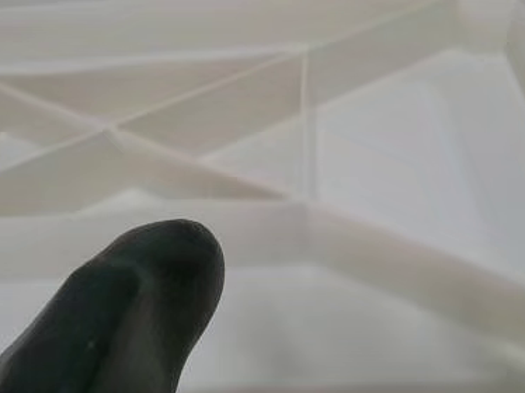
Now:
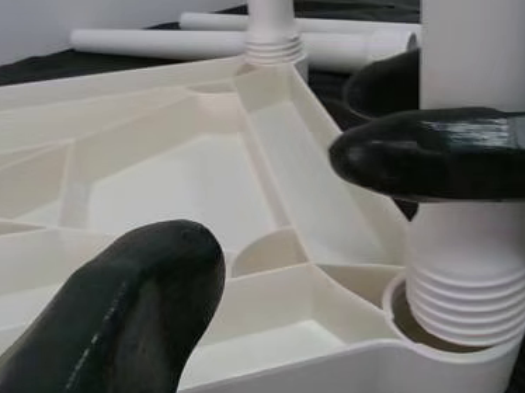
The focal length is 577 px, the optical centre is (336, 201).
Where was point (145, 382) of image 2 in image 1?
on the gripper
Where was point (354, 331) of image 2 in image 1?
out of view
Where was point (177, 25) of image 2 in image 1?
out of view
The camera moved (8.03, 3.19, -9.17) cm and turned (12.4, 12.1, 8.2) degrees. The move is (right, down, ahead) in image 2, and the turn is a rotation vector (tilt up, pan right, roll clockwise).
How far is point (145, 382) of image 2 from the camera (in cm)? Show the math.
Same point in image 1: it moves with the camera, so can't triangulate
Depth by eye ≈ 7.2 cm
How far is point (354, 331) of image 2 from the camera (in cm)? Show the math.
Same point in image 1: out of view, so can't triangulate
Depth by eye ≈ 22.5 cm
